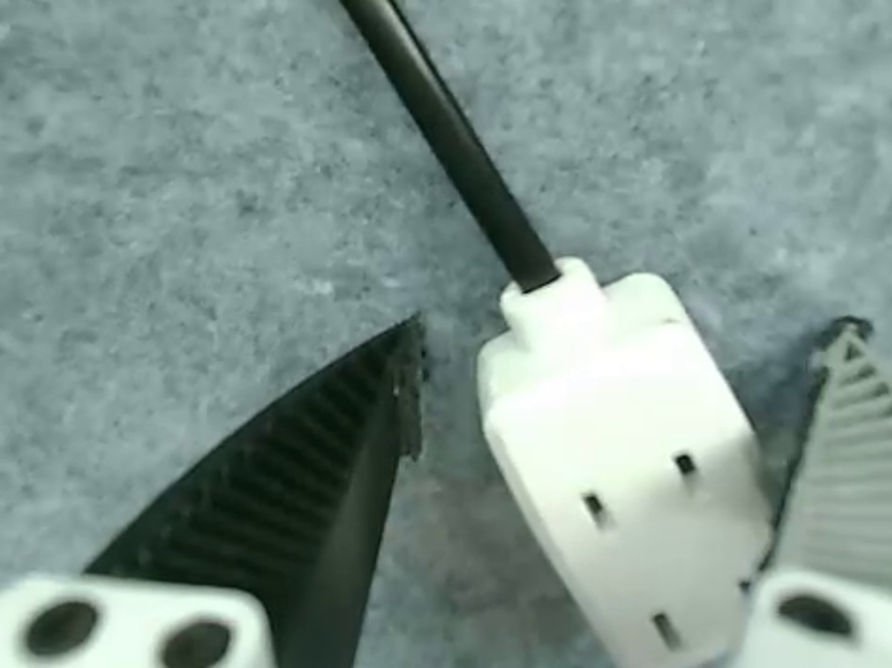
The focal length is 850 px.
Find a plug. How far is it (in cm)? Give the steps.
Pixel: (618, 429)
Opposite edges: (525, 518), (738, 405)
Size in the image = sqrt((738 - 525)^2 + (518 - 405)^2) = 241 px
True size: about 3.0 cm
Distance = focal length * true size / size in the image = 850 * 3.0 / 241 = 10.6 cm
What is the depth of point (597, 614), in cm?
10.9
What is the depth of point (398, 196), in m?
0.109
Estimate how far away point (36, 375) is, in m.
0.121
